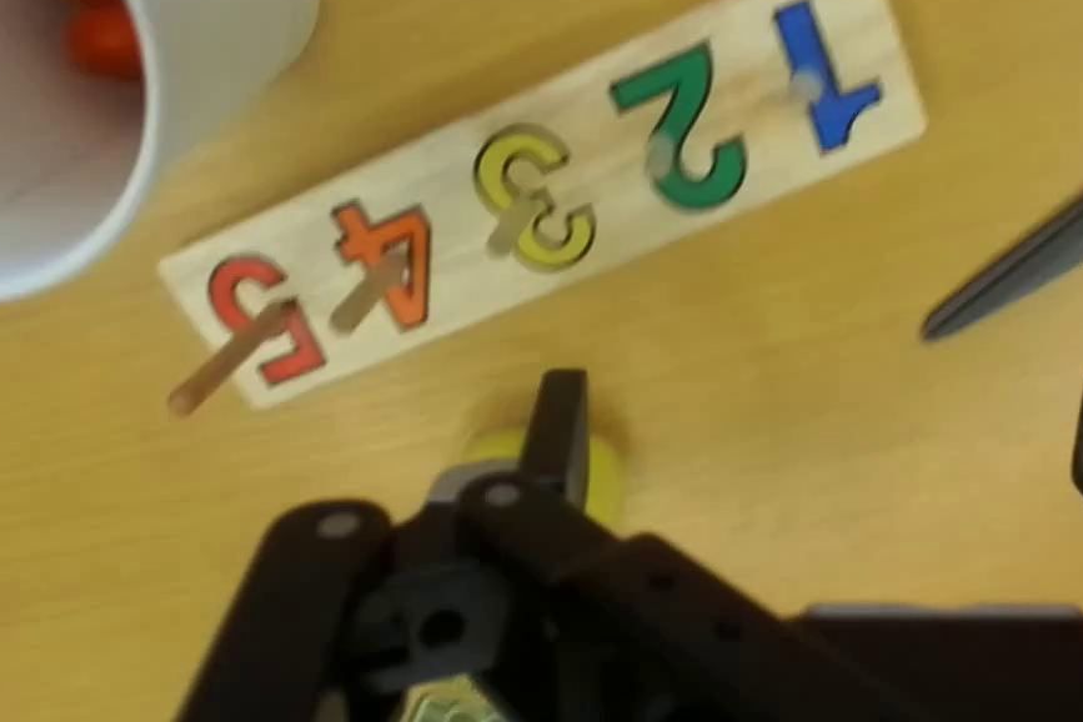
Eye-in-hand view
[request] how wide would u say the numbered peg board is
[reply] 5.4 cm
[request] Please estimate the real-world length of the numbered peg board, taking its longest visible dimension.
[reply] 21.8 cm
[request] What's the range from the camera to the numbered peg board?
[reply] 24.9 cm
